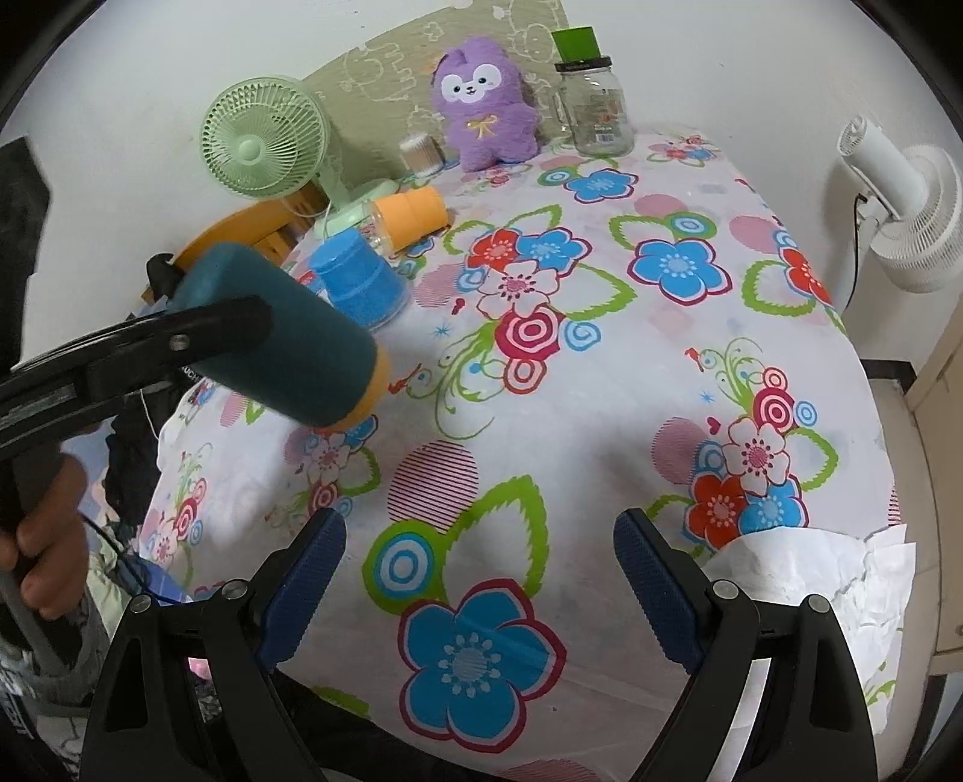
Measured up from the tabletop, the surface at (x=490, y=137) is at 0.05 meters.
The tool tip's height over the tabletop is 0.06 meters.
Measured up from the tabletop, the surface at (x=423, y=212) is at 0.04 meters.
